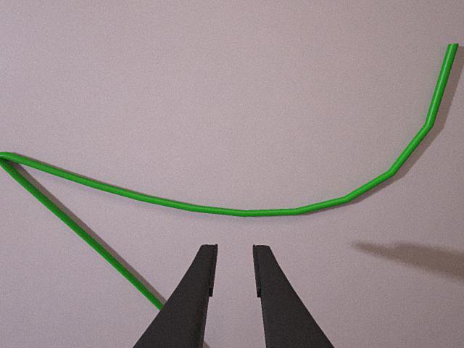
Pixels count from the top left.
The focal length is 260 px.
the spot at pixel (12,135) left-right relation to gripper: left
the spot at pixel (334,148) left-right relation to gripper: right
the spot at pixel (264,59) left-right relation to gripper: right
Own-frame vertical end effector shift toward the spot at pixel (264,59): up
